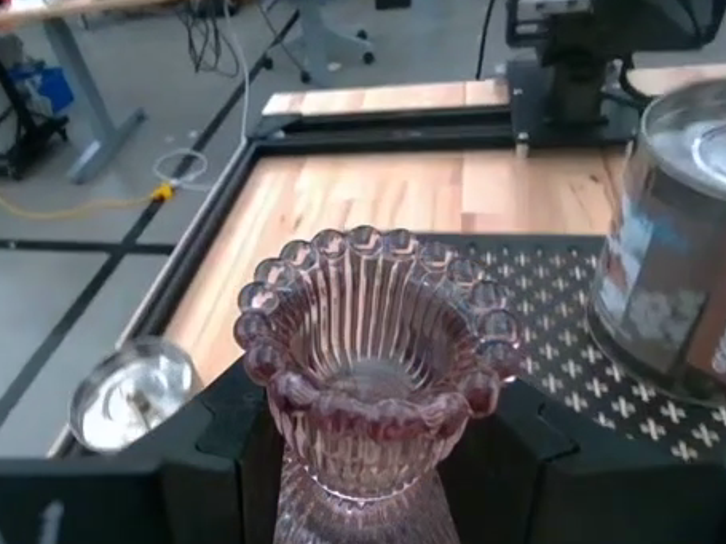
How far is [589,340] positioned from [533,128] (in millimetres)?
402

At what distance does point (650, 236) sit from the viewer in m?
0.17

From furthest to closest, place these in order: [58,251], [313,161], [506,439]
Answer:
[58,251] → [313,161] → [506,439]

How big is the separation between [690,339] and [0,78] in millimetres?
3077

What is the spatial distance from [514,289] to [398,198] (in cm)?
31.5

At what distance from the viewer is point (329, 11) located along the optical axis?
3.72 m

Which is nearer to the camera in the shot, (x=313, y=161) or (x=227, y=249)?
(x=227, y=249)

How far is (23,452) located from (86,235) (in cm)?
101.2

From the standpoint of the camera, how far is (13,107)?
8.109ft

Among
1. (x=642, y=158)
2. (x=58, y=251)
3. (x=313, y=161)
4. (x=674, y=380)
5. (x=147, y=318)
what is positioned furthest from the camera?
(x=58, y=251)

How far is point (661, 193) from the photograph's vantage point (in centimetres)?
16.5

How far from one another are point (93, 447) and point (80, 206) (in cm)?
230.8

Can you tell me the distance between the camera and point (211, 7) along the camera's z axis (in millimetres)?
3443

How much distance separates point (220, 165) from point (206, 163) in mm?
85

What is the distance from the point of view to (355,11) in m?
3.71

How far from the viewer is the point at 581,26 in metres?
0.38

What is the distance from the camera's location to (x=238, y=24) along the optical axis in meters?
3.83

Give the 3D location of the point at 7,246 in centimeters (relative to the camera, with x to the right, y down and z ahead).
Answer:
(-151.9, -10.9, 205.0)

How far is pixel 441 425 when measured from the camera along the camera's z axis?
0.06 meters

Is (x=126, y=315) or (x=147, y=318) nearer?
(x=147, y=318)

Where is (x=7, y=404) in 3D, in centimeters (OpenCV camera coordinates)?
(-106.5, 39.7, 143.6)

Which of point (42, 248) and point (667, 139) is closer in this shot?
point (667, 139)

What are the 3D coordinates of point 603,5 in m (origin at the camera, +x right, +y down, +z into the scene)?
(0.156, -0.175, 0.353)
